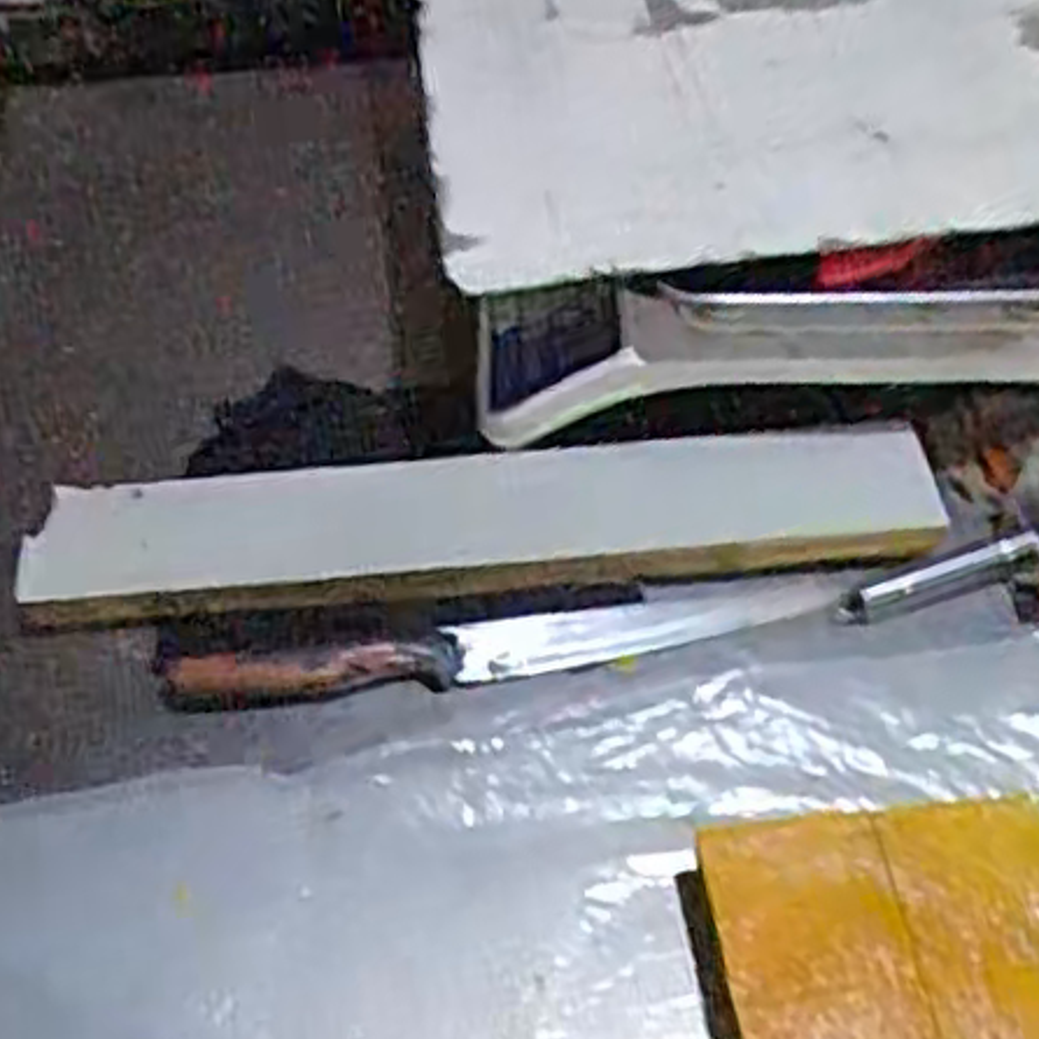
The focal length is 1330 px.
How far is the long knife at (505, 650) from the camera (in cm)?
63.0
